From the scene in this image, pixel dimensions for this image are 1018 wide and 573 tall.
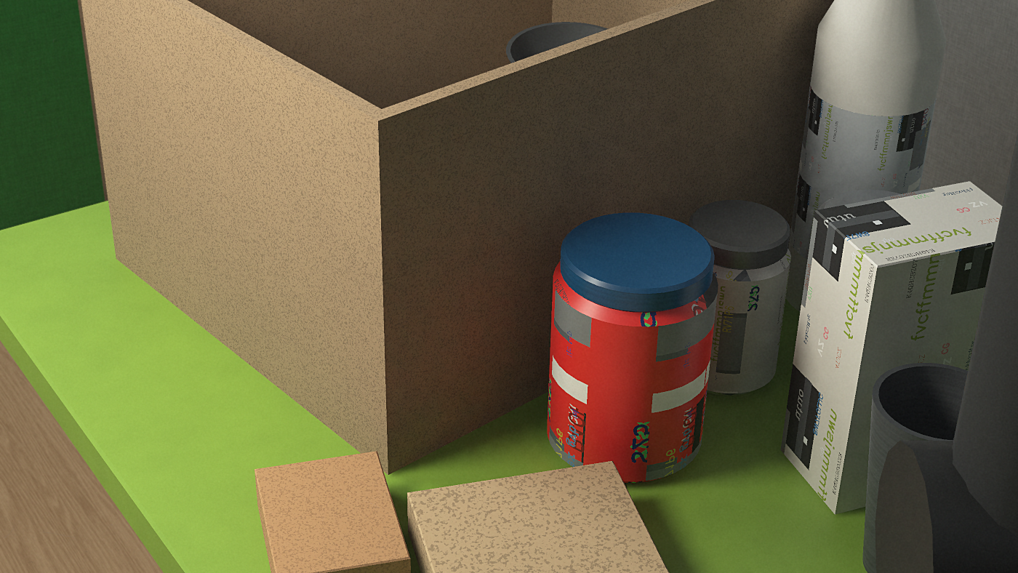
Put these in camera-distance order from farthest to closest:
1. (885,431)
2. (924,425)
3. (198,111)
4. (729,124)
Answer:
(729,124), (198,111), (924,425), (885,431)

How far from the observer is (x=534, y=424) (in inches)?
36.28

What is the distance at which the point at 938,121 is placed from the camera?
1.350 m

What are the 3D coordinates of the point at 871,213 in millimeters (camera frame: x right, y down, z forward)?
(188, -38, 816)

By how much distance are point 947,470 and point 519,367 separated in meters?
0.351

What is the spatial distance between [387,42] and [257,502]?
0.414m

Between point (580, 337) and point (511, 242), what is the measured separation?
0.236 feet

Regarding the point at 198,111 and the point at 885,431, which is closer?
the point at 885,431

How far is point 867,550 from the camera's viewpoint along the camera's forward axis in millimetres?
813

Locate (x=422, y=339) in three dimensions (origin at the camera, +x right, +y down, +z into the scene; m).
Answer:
(-0.047, 0.029, 0.851)

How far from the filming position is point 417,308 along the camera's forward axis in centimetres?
83.8

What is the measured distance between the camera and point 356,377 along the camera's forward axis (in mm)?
868

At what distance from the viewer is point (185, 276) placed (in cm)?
99.3

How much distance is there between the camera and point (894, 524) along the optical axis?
646mm

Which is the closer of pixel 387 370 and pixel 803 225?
pixel 387 370

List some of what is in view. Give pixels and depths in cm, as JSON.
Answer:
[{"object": "jar", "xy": [631, 345], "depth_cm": 82.0}]

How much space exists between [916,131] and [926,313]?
184mm

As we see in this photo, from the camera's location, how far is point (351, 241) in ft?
2.692
